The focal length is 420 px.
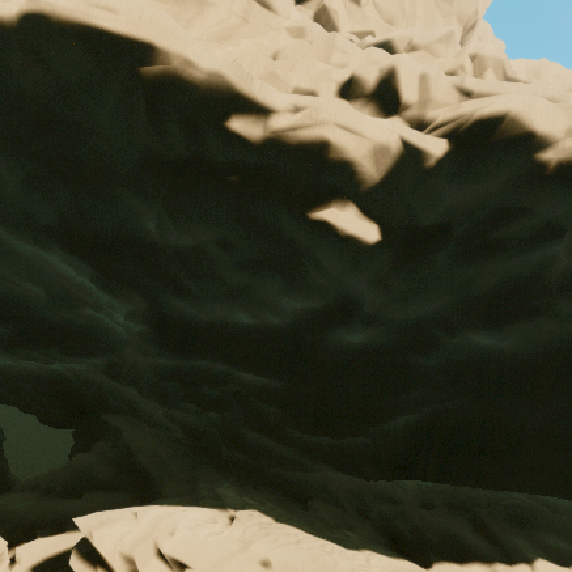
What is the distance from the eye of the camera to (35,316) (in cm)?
1124

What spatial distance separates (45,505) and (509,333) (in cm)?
1181

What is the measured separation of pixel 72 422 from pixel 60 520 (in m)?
7.90

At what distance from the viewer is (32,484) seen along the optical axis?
41.3ft

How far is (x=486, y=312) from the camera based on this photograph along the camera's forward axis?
29.6 ft

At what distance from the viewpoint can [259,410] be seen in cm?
1090

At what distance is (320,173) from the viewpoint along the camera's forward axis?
6429 mm

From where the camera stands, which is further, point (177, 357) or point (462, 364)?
point (462, 364)

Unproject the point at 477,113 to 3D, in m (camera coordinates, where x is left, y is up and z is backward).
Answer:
(-2.92, 2.65, -6.74)

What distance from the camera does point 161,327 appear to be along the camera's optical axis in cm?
909

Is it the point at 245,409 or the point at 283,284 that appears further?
the point at 245,409

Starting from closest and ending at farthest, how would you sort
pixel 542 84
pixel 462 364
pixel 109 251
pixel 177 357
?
pixel 109 251 → pixel 177 357 → pixel 462 364 → pixel 542 84

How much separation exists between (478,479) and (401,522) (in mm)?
2480

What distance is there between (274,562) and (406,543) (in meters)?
5.20

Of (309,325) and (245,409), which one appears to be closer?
(309,325)

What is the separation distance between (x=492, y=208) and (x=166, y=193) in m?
5.57

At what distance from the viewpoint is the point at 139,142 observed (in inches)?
262

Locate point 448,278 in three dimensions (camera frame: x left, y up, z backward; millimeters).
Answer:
(-3226, 143, -8648)

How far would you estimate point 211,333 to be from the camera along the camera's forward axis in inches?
376

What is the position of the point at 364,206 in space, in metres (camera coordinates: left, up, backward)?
(-1.27, 1.30, -7.03)

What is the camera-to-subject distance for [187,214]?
707 cm

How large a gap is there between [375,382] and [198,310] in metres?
4.40

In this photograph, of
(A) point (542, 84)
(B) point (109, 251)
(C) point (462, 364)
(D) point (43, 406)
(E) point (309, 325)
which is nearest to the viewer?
(B) point (109, 251)
